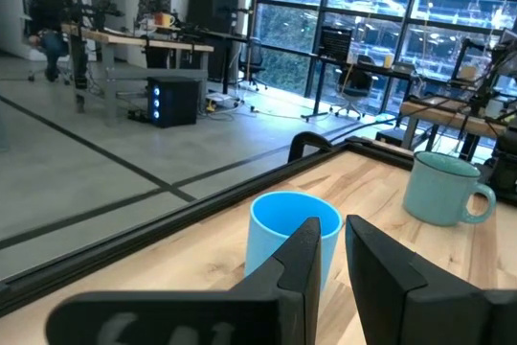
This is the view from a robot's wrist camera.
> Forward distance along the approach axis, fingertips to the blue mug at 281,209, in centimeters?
19.9
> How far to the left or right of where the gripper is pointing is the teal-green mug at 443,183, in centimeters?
right by 21.0
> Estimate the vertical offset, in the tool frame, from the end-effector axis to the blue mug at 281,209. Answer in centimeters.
down by 9.0
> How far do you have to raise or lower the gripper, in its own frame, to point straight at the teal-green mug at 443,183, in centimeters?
down by 12.2
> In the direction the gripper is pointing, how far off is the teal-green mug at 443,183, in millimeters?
358
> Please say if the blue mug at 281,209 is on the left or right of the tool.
left
